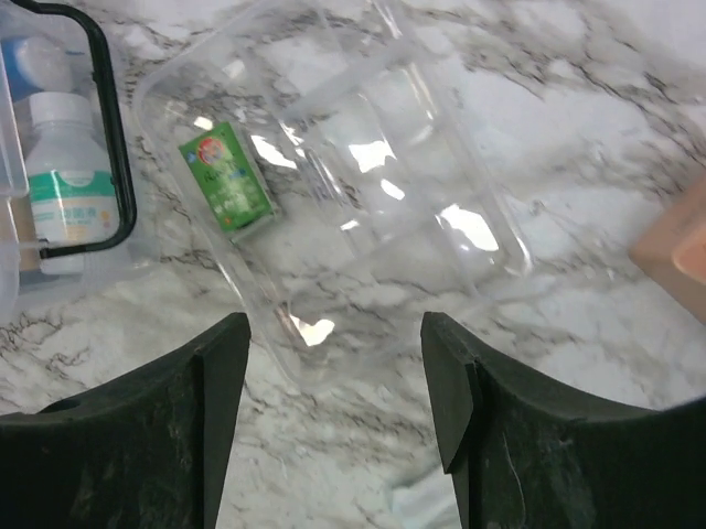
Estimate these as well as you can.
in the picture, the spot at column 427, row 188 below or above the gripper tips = above
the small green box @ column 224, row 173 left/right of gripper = left
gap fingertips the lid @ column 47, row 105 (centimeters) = 21
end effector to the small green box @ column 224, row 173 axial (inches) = 4
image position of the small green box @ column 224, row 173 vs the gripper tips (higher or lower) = higher
